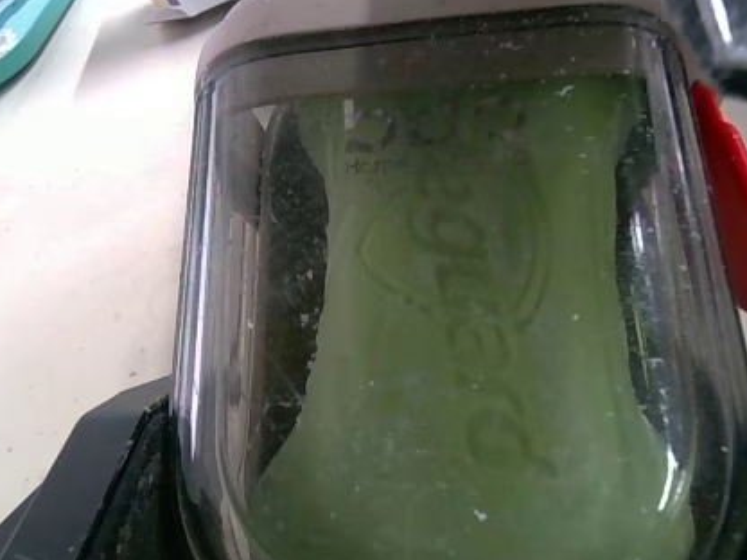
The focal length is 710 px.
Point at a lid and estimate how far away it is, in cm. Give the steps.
Pixel: (467, 438)
Endpoints: (176, 371), (737, 324)
Span in pixels = √((737 − 176)² + (371 − 324)²) = 563 px
Real span ≈ 6.1 cm
Depth = focal length × real span / span in pixels = 710 × 6.1 / 563 = 7.7 cm
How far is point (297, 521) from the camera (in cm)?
7.1
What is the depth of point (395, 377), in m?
0.07
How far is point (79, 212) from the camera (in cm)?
26.6
